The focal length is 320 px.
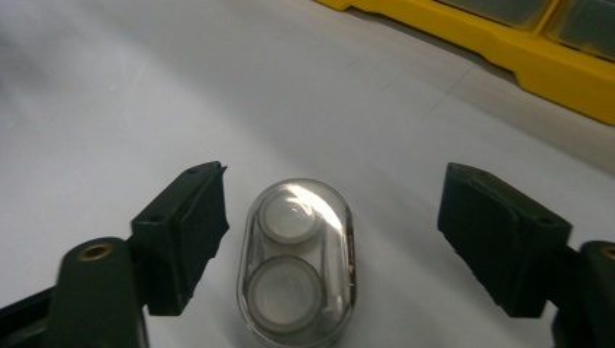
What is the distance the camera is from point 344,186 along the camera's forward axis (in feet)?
0.491

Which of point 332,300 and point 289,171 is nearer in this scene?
point 332,300

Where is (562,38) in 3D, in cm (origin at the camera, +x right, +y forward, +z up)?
(14.0, 17.2, 7.5)

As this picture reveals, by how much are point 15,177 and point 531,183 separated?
250mm

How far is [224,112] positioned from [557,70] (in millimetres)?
187

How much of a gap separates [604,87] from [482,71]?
0.061 meters

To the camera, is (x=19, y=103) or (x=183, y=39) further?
(x=183, y=39)

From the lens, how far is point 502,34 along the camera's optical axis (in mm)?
184

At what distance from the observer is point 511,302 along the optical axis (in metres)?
0.073

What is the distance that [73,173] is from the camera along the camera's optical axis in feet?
0.503

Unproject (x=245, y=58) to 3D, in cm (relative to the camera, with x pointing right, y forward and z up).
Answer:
(-4.1, 21.0, 7.7)

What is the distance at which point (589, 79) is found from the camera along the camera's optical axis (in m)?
0.165

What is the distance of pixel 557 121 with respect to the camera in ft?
0.579

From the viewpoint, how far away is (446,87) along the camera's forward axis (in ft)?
0.634

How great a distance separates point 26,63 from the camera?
0.206 meters

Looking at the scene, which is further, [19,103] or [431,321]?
[19,103]

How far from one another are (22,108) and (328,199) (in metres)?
0.187

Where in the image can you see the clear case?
(295, 263)
